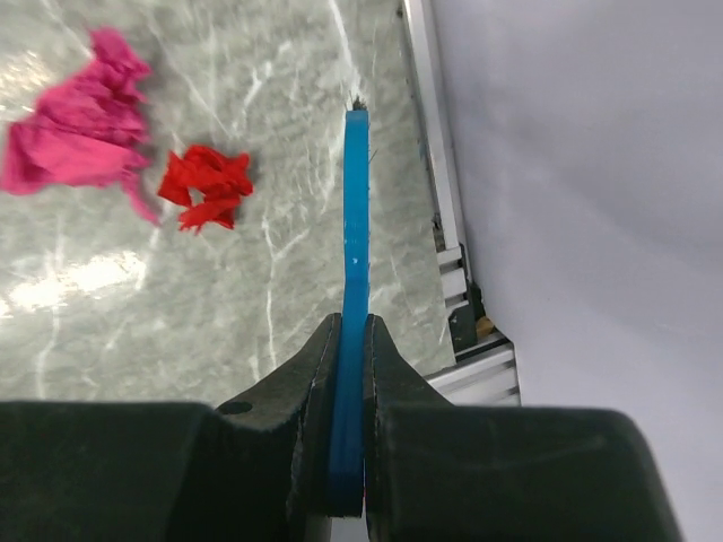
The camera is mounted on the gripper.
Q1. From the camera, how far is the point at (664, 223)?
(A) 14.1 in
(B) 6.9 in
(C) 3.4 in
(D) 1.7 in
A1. B

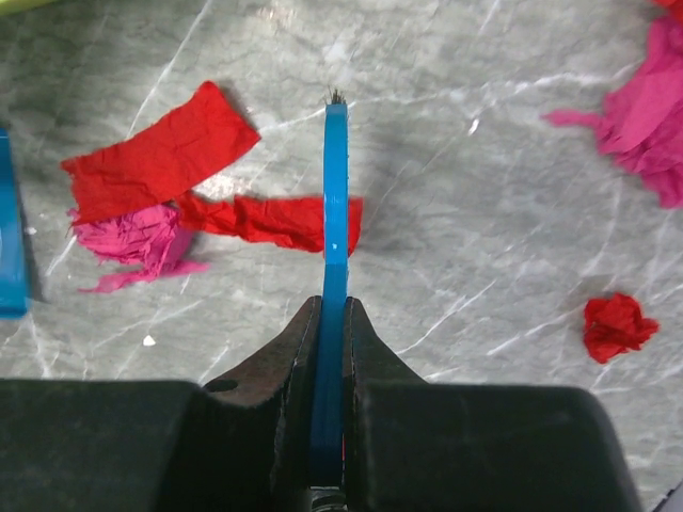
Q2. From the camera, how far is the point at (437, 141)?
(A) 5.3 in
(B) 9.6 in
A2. B

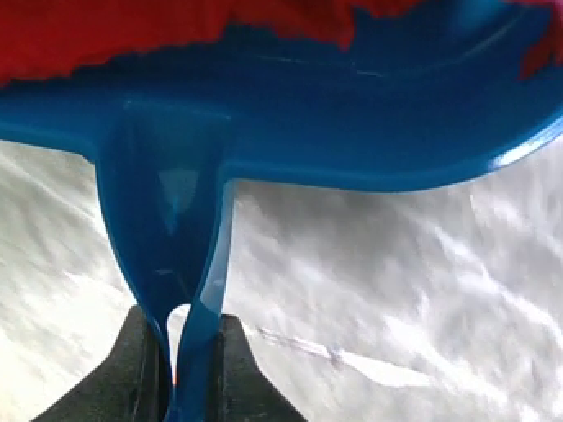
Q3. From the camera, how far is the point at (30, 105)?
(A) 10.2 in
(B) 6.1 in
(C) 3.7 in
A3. C

